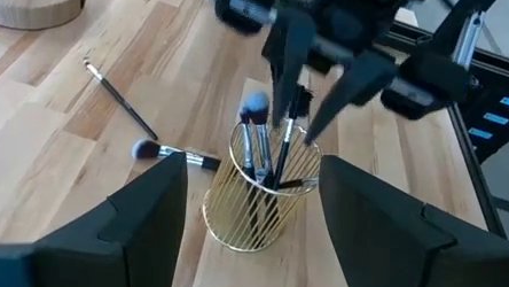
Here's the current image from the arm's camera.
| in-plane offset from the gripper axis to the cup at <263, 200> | Right by 1.7 cm, then down by 11.1 cm. |
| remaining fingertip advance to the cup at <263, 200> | 15.2 cm. |
